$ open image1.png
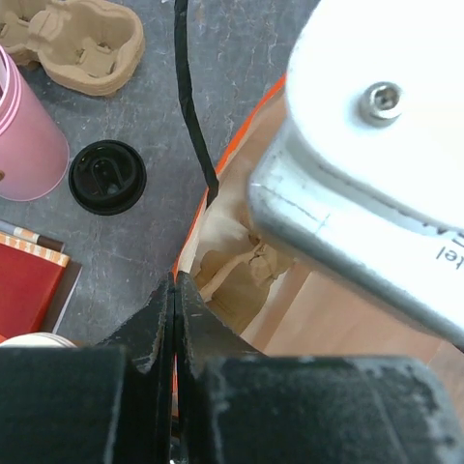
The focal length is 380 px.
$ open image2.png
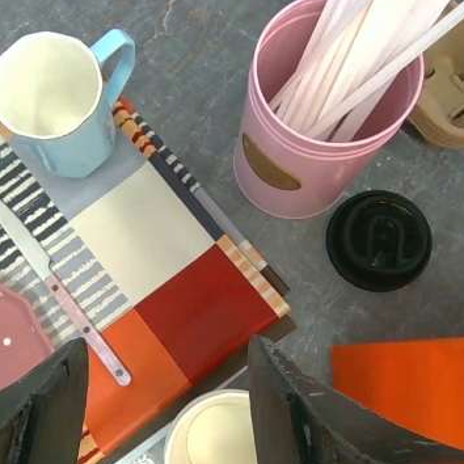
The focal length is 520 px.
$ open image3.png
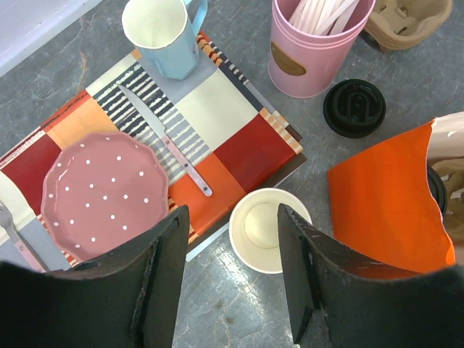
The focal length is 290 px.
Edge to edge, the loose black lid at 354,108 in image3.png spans 0.089 meters.
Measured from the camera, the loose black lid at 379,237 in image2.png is 0.434 meters away.
